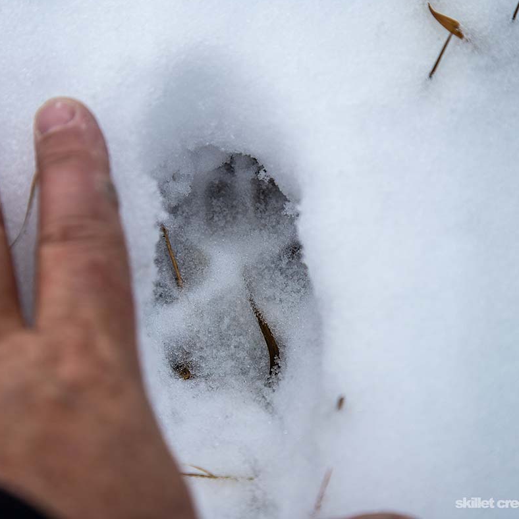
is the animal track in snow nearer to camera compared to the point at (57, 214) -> No.
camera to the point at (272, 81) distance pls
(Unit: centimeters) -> 21.1 centimeters.
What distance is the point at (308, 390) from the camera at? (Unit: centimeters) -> 21.0 centimeters.
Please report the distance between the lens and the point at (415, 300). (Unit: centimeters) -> 20.7 centimeters.
